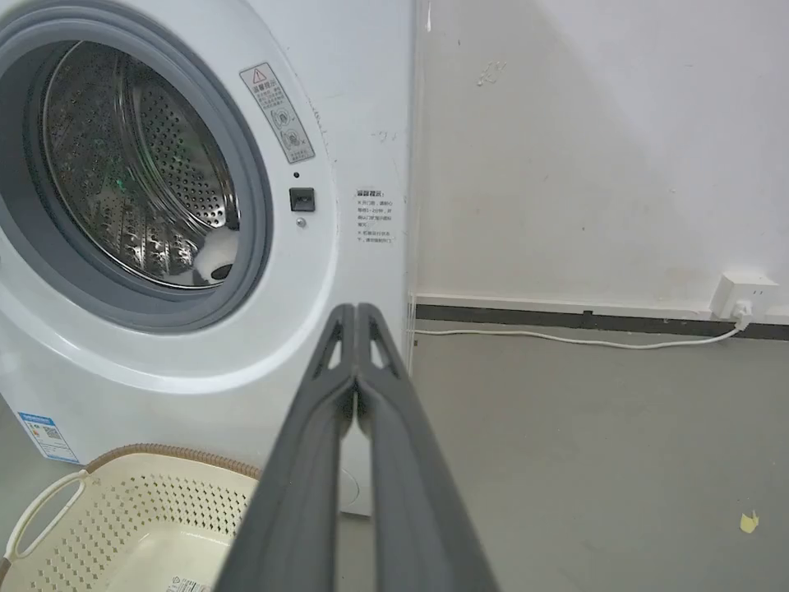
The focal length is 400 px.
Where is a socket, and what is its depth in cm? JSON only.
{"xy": [740, 286], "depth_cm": 86.4}
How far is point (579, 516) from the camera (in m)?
0.60
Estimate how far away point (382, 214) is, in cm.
35.4
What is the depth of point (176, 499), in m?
0.58
